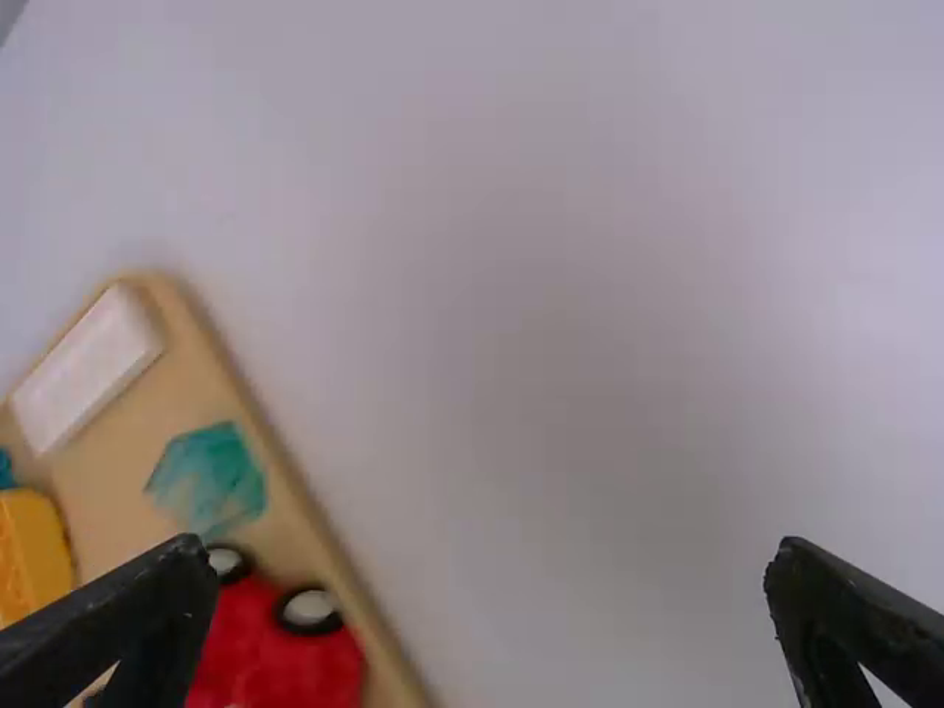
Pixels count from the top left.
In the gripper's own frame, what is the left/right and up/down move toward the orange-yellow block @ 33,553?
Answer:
8.5 in to the left, 5.2 in down.
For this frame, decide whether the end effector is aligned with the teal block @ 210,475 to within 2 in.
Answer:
No.
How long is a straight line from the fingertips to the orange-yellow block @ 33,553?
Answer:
Approx. 11.3 in.
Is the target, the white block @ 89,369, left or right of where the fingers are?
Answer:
Left.
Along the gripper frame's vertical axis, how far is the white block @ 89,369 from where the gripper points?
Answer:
1.5 in down.
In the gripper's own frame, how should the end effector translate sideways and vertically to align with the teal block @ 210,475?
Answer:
4.0 in to the left, 2.3 in down.
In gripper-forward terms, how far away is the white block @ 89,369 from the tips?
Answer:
Approx. 5.7 in.
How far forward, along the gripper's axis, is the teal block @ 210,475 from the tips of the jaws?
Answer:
Approx. 3.9 in.
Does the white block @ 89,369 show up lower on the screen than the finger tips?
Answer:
No.
